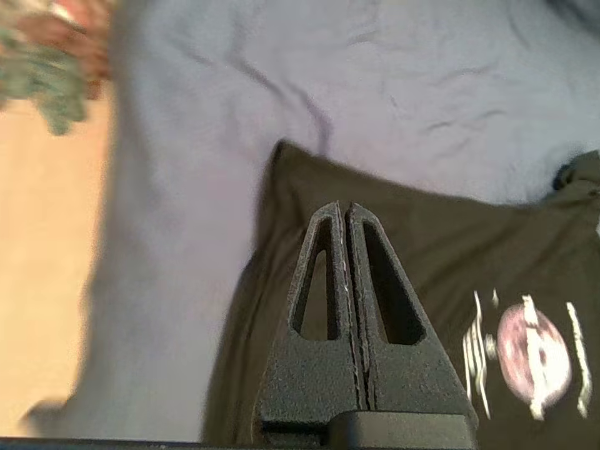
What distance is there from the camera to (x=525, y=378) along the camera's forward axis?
1.677ft

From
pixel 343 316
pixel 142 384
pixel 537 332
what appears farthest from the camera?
pixel 537 332

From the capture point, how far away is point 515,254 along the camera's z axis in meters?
0.571

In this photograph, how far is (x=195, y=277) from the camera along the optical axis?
0.432 m

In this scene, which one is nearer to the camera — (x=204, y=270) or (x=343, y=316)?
(x=343, y=316)

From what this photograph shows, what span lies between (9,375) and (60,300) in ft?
0.272

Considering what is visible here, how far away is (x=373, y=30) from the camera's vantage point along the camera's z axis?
63.8cm

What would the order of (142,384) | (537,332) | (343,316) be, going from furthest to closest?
(537,332)
(142,384)
(343,316)

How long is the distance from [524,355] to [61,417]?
0.542m

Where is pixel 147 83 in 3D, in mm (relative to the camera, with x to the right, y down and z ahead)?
(-180, -167, 484)

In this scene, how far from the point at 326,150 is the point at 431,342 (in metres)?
0.467

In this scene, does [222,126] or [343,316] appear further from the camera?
[222,126]

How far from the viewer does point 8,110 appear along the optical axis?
489 millimetres

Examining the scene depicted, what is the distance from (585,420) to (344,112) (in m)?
0.526

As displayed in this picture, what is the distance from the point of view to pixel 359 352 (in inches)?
3.21

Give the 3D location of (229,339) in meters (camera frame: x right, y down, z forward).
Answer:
(-0.071, 0.116, 0.411)

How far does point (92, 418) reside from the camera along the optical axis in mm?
380

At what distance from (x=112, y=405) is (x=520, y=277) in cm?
53.0

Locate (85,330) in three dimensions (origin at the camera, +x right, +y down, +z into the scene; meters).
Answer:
(-0.222, 0.109, 0.422)

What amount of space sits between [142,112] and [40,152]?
0.431 ft

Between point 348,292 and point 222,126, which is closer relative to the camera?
point 348,292

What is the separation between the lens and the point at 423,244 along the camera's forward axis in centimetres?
52.8

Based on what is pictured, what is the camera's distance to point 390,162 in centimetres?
56.5
